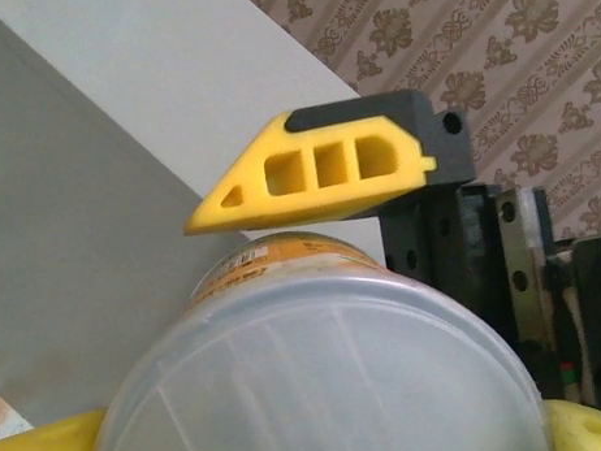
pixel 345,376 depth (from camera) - 3 in
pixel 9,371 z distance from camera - 17 in
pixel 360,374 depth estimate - 3 in
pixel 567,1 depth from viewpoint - 25 in
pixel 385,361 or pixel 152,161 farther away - Pixel 152,161
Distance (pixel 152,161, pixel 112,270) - 3 in
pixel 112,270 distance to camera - 12 in
